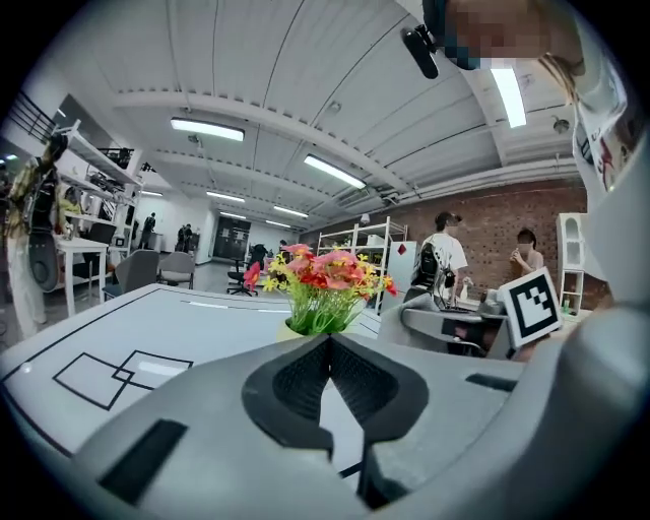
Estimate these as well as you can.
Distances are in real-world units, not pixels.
Q: Length of the straight line joining the spot at pixel <256, 164> and the spot at pixel <378, 301>?
A: approx. 13.3 ft
Q: Find the distance between the spot at pixel <393, 272> and the spot at pixel <467, 270>.
A: approx. 4.2 ft
Q: What's the camera's distance to the spot at pixel <256, 164>?
A: approx. 10.2 ft
Q: Order the spot at pixel <393, 272> and the spot at pixel <440, 250> by distance to the camera: which is closest?
A: the spot at pixel <440, 250>
Q: How far does the spot at pixel <467, 270> lie from the point of view of this shot?
A: approx. 6.6 ft
Q: Estimate depth: the spot at pixel <378, 301>.
A: approx. 9.3 ft
